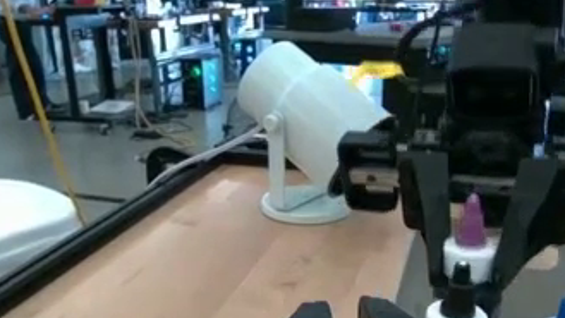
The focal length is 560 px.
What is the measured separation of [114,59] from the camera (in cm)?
425.9

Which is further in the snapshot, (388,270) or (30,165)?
(30,165)

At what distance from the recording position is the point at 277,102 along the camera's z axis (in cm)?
58.1

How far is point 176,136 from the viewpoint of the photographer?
353.3cm

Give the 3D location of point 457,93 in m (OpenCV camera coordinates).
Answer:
(0.100, -0.037, 0.323)

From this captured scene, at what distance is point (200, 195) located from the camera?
0.689m

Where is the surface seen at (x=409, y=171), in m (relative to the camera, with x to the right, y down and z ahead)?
(0.074, 0.007, 0.325)

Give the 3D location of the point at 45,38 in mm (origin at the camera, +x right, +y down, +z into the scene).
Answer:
(-1723, -865, 4149)

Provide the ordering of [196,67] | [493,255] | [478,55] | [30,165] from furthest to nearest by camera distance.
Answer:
[196,67]
[30,165]
[478,55]
[493,255]

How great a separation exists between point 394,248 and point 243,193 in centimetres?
22.6

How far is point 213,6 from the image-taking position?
408.9cm

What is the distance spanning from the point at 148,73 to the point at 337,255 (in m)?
3.916

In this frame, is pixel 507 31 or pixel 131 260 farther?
pixel 131 260

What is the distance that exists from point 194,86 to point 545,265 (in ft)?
12.600

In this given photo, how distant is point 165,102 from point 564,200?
399.6 centimetres

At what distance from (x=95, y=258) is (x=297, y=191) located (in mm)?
233

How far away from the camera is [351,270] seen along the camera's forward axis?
0.497 meters

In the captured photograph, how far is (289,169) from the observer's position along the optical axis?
2.394 feet

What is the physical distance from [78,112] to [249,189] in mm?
3645

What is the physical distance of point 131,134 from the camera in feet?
12.539

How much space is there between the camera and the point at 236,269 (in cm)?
50.3

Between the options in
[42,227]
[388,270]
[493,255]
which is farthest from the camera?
[42,227]
